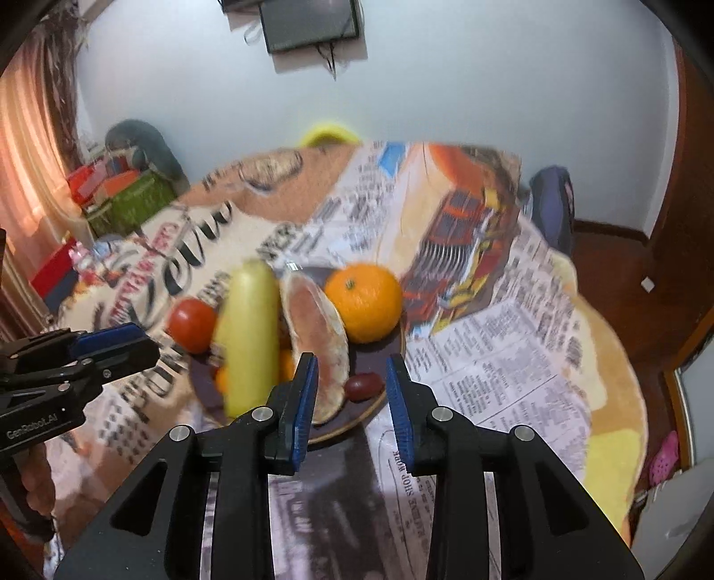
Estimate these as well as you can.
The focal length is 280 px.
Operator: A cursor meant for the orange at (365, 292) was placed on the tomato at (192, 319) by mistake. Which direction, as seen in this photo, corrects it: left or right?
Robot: Right.
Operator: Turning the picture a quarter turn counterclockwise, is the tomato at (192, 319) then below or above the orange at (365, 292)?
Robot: Below.
